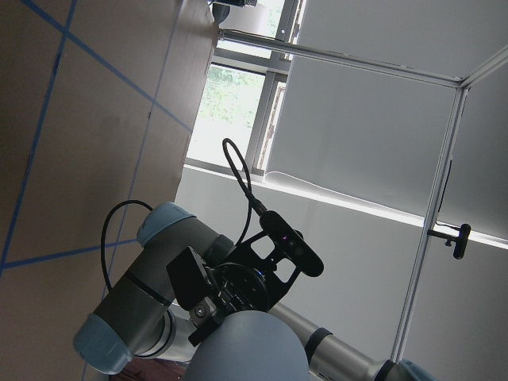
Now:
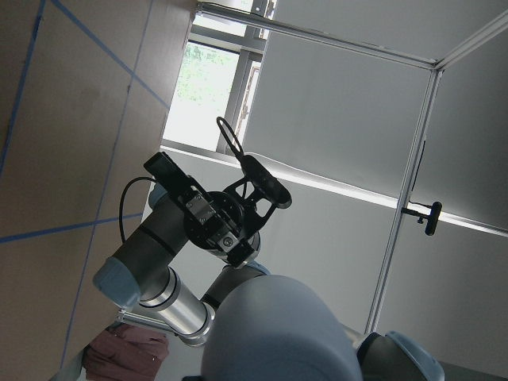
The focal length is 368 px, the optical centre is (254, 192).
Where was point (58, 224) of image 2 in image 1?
[78, 246]
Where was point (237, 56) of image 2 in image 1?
[263, 77]
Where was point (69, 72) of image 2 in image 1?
[89, 103]
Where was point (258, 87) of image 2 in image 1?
[283, 107]
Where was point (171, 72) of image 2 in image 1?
[192, 97]
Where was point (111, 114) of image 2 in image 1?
[132, 140]
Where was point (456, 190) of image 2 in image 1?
[492, 209]
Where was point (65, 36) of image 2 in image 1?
[85, 70]
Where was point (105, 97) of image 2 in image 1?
[126, 124]
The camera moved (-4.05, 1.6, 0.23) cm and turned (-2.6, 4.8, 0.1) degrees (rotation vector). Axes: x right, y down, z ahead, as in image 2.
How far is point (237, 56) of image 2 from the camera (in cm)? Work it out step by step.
Match in image 1: (263, 77)
Lens distortion: small
With the camera's turn undone = (263, 77) rotated by (2.6, -4.8, -0.1) degrees = (232, 58)
Disparity in x = 232 - 237 = -5 px, too small to triangulate
Depth by eye: about 274.3 cm
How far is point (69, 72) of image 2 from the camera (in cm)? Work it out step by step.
Match in image 1: (89, 103)
Lens distortion: small
With the camera's turn undone = (89, 103) rotated by (2.6, -4.8, -0.1) degrees = (48, 81)
Disparity in x = 48 - 69 = -21 px
Pixels from centre = 48 - 254 = -206 px
Depth = (focal length * move right - pixels from centre * move ahead) / disparity = (368 * (-4.05) - (-206) * 0.23) / (-21) = (-1490.4 - (-47.38)) / (-21) = -1443.02 / (-21) = 68.7 cm
